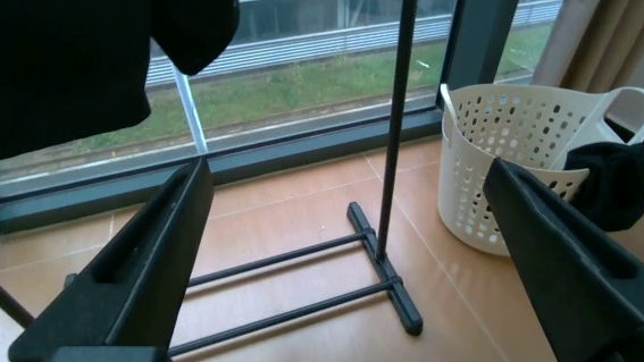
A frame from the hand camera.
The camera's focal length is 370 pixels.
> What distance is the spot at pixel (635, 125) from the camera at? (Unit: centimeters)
Roughly 126.1 cm
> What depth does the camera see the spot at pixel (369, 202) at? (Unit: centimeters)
Roughly 119.3 cm
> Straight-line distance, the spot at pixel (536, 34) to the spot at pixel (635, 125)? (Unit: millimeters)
Roughly 466 mm
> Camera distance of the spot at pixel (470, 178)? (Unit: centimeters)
Roughly 88.7 cm
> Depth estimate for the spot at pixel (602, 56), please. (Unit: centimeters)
Roughly 112.6 cm
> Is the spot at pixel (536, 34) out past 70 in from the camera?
No
